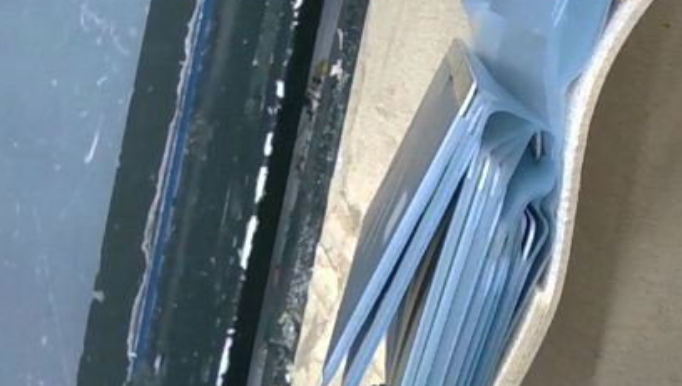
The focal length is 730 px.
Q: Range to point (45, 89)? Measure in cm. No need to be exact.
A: 44 centimeters
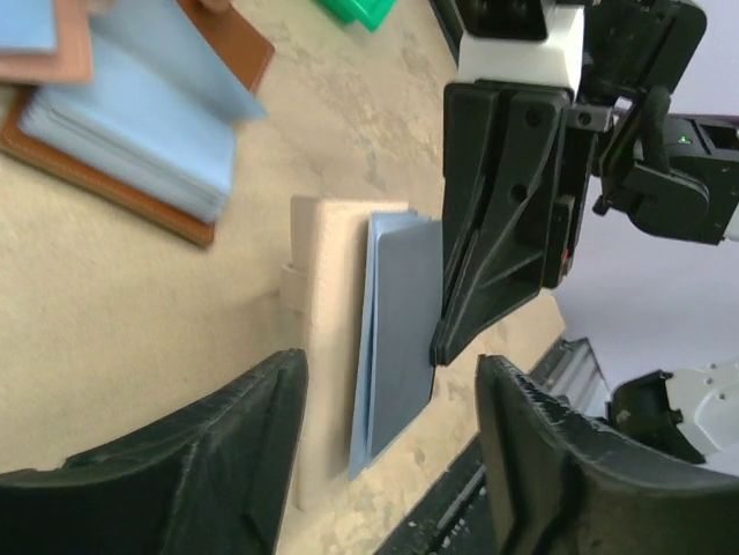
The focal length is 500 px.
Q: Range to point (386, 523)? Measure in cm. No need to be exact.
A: 32 centimeters
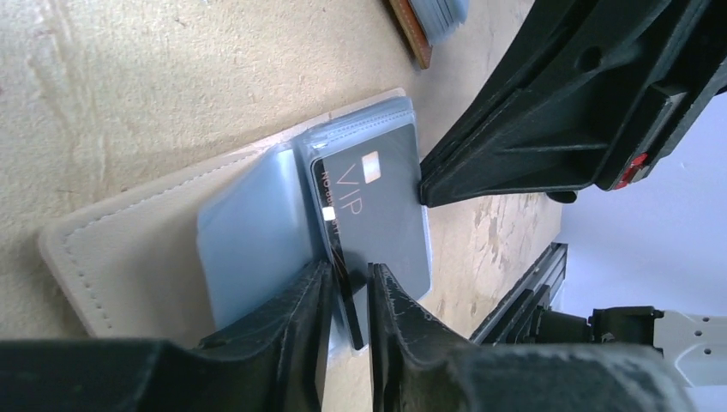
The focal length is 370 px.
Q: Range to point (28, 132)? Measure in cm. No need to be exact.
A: 8 centimeters
